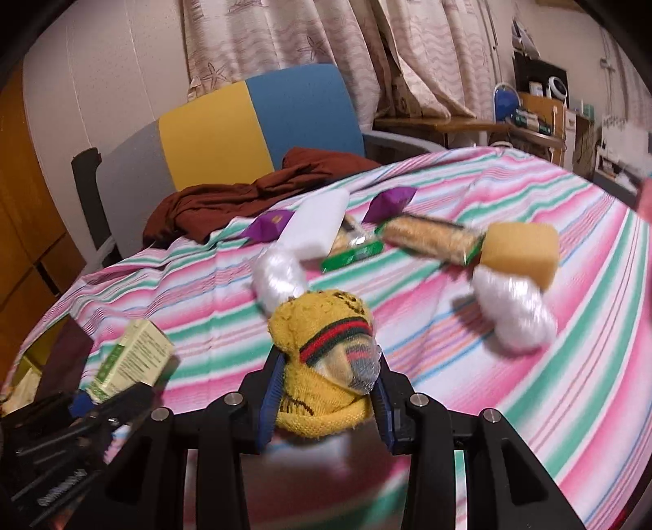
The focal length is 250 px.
Depth reading at the point at 174,108? [centimetres]
Answer: Roughly 77.0 cm.
Looking from the camera, how much further away is the point at 354,173 than the point at 158,252? [centimetres]
Answer: Roughly 6.2 cm.
How far does the point at 344,133 sit from the point at 354,173? [centimetres]
Answer: Roughly 57.5 cm.
So how far away from us is the point at 481,154 in this picture? [centimetres]
Answer: Roughly 40.5 cm.
